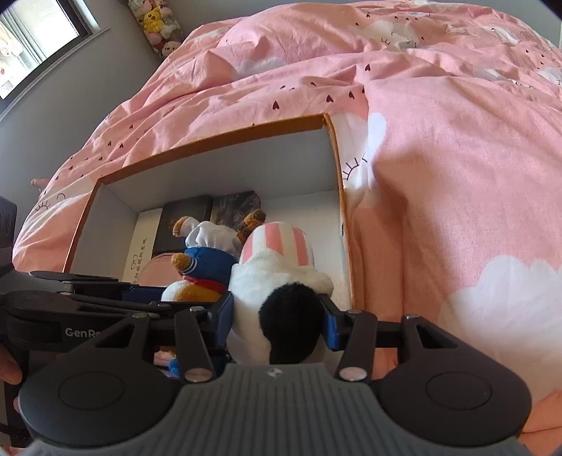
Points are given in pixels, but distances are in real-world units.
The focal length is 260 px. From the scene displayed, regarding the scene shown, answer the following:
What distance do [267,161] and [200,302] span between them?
0.544 ft

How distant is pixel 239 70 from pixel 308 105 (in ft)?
0.995

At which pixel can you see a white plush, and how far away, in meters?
(277, 291), 0.121 meters

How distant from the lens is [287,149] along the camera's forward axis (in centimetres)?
25.4

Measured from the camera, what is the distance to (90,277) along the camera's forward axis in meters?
0.179

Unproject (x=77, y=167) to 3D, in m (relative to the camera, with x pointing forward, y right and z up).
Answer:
(0.472, -0.468, 0.164)

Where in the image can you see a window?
[35, 38]

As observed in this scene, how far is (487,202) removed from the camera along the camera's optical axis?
147 millimetres

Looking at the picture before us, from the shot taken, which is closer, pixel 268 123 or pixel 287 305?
pixel 287 305

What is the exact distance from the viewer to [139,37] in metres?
1.349

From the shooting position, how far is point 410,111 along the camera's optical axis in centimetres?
22.4

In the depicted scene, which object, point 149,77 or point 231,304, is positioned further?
point 149,77

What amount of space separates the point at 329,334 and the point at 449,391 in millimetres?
60

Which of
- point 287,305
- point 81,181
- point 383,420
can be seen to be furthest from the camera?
point 81,181

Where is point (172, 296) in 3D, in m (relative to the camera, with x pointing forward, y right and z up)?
(0.174, -0.074, -0.043)

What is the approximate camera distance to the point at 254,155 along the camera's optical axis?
26.4cm

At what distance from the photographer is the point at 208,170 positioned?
28.4 cm

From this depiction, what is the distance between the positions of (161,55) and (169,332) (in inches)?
87.36

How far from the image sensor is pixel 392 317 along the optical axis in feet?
0.643
